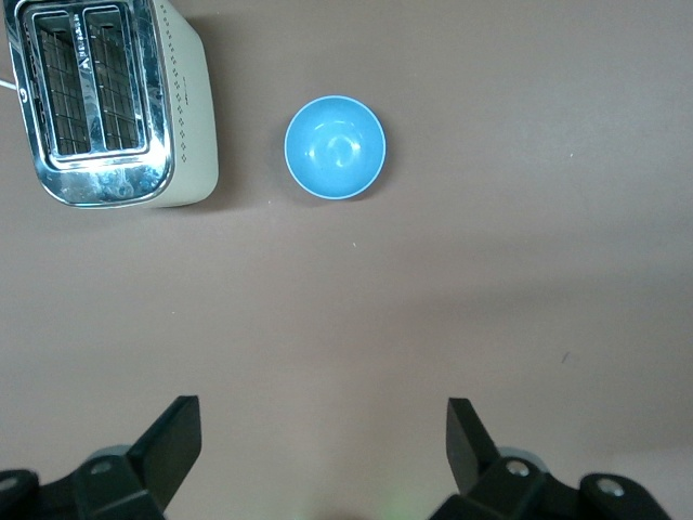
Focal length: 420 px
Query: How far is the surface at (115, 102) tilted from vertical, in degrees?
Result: 30°
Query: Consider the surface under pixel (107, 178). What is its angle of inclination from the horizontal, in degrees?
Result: 2°
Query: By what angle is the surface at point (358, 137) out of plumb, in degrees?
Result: 67°
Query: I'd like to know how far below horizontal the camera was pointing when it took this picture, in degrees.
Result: 82°
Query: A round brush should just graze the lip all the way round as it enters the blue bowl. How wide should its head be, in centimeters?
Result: 12.4 cm
